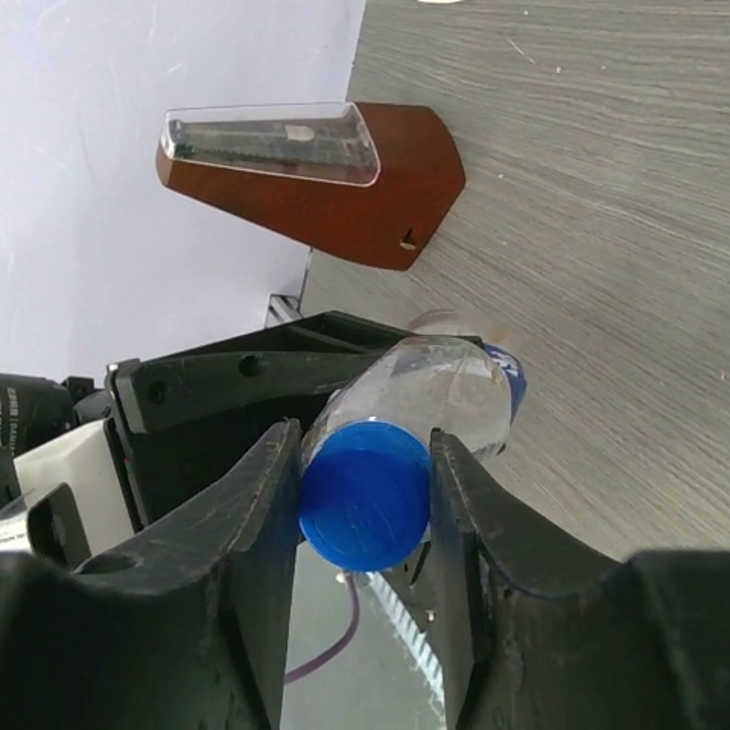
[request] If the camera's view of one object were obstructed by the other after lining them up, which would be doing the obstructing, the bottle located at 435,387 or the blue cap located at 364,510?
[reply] the blue cap
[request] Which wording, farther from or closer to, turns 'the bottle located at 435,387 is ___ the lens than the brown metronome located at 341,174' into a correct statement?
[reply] closer to
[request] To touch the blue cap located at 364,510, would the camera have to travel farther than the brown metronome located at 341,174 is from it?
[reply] no
